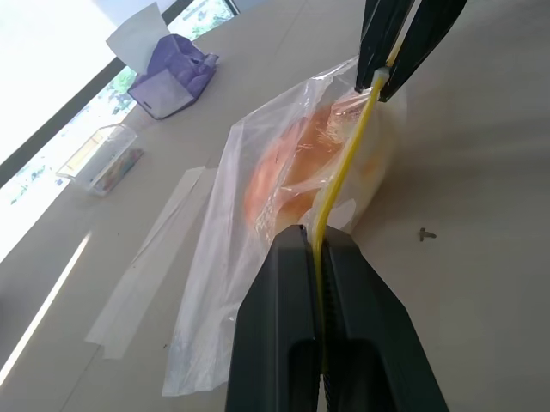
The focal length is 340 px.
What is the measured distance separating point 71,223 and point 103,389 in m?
0.309

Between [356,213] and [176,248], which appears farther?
[176,248]

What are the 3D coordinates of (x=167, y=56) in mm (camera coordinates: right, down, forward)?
(-147, -210, 459)

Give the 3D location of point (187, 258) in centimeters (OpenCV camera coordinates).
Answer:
(-6.3, 3.7, 24.6)

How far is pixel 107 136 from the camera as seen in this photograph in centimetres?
49.2

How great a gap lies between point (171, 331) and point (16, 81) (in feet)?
2.528

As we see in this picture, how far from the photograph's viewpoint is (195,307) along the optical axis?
0.677 ft

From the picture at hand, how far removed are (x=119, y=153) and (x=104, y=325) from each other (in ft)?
0.870

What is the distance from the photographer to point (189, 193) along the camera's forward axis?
1.025ft

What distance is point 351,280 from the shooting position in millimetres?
68

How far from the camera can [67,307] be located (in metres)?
0.307

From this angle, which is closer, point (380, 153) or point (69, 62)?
point (380, 153)

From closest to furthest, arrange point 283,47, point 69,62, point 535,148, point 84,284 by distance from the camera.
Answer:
point 535,148 → point 84,284 → point 283,47 → point 69,62

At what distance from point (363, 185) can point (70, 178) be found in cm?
43.1

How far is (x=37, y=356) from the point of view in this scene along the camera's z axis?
28.1cm

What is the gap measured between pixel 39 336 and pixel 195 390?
223mm

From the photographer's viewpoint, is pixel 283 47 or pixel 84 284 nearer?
pixel 84 284

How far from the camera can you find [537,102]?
0.164 metres

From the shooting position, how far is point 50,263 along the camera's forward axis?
403 mm

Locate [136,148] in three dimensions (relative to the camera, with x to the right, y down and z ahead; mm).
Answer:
(-194, -84, 471)

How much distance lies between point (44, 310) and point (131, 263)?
124 mm

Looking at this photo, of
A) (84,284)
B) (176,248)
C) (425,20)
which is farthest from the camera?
(84,284)

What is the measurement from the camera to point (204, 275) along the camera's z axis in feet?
0.726
